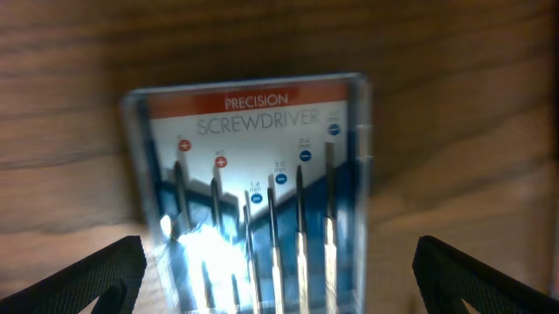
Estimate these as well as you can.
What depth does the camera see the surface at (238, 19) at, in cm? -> 8.8 cm
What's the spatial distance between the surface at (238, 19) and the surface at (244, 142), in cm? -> 3.9 cm
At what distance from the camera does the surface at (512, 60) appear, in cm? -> 10.1 cm
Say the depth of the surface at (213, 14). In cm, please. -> 8.7 cm
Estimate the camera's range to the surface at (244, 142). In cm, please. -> 9.5 cm
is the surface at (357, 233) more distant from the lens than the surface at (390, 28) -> yes
